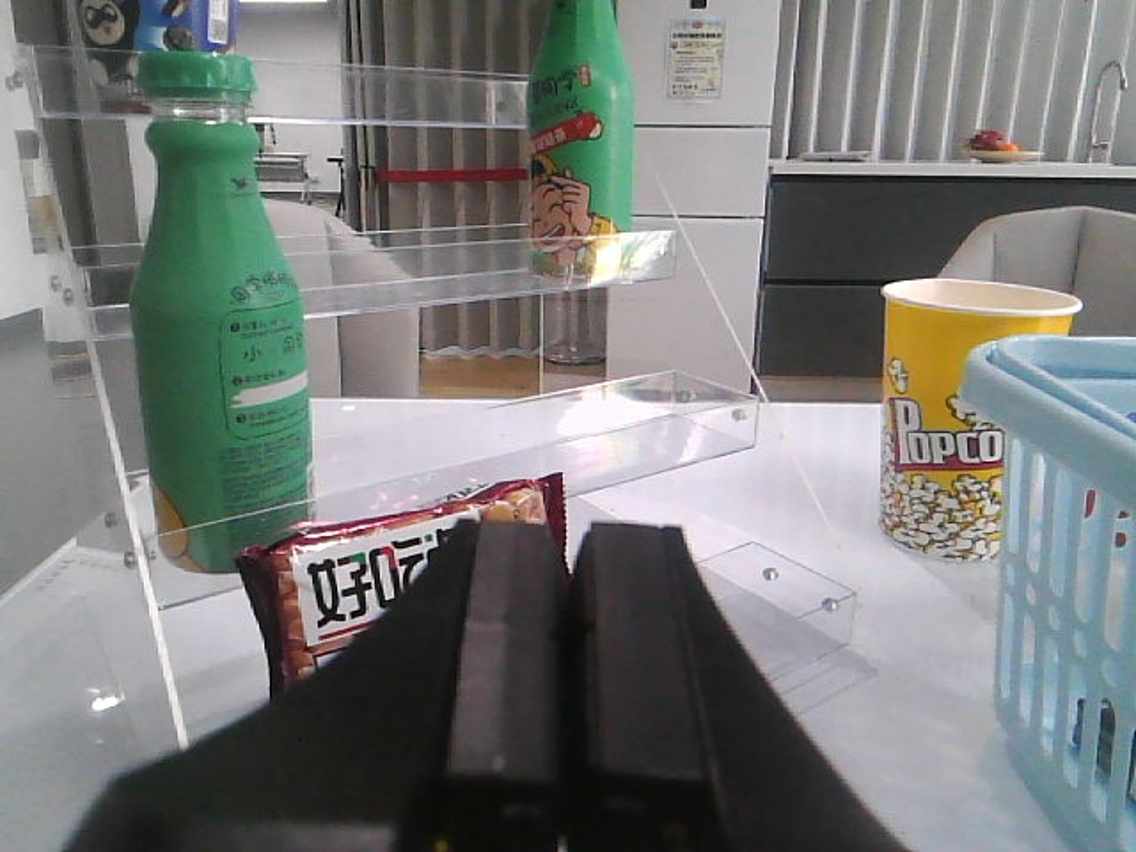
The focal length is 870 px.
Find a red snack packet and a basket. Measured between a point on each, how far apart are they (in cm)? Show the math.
Red snack packet: at (316, 584), depth ≈ 33.2 cm
Basket: at (1058, 394), depth ≈ 32.7 cm
Offset across the image ≈ 28.8 cm
Depth offset = 33.2 - 32.7 = 0.5 cm
Distance = √(offset across the image² + depth offset²) = √(28.8² + 0.5²) = 28.8 cm
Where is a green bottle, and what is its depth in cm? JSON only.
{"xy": [215, 297], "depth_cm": 33.5}
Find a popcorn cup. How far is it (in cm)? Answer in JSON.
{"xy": [941, 483], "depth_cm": 58.5}
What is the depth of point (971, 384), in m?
0.373
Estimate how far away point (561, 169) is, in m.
0.514
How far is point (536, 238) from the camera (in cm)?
49.8
